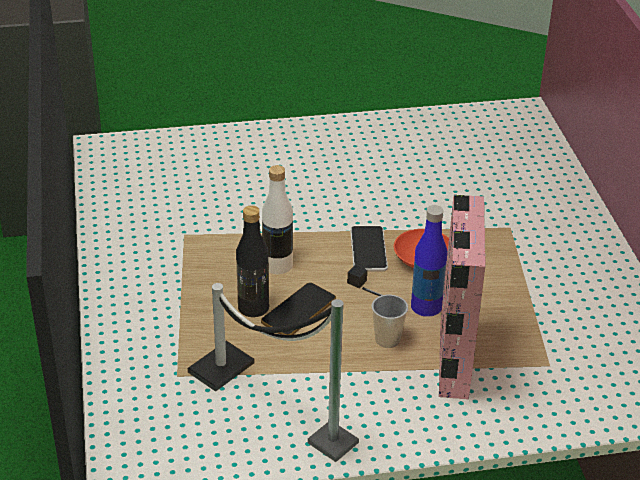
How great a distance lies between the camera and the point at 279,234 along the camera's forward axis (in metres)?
2.396

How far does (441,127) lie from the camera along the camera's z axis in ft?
9.465

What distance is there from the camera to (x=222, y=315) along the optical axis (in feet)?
7.082

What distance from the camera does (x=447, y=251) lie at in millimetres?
2299

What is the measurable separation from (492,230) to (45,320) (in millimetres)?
1138

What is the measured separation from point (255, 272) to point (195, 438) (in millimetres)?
341

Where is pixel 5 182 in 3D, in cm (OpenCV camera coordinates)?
(-88.8, -16.2, 351.4)

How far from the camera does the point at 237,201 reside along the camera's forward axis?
8.684ft

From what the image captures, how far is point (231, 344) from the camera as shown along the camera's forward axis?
2275 millimetres

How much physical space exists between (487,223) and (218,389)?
72.7 centimetres

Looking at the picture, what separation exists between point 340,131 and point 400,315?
0.738 metres

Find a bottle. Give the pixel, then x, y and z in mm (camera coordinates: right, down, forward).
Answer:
(430, 266), at (203, 49, 2289)

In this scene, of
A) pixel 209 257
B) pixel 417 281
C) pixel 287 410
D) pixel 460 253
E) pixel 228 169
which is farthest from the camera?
pixel 228 169

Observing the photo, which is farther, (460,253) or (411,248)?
(411,248)

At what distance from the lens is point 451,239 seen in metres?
2.113

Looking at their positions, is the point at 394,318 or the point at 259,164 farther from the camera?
the point at 259,164

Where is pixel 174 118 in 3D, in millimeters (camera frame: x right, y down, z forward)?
(-485, -405, 4149)

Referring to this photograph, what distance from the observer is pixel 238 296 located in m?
2.347
